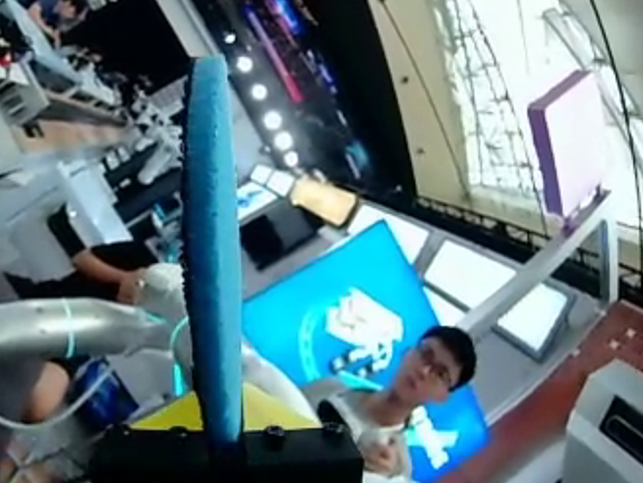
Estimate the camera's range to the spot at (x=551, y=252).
It's 200 cm away.
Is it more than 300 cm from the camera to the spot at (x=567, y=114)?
No
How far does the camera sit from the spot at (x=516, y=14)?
Somewhere near 456 cm.
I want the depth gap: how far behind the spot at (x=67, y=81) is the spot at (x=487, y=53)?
Something like 202 cm.
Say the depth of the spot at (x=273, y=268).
Roughly 585 cm.
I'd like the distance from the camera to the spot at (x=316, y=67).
It's 642 cm away.
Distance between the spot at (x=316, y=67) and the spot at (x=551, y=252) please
About 543 cm apart.
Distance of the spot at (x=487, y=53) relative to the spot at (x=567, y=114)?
It comes to 411 cm.
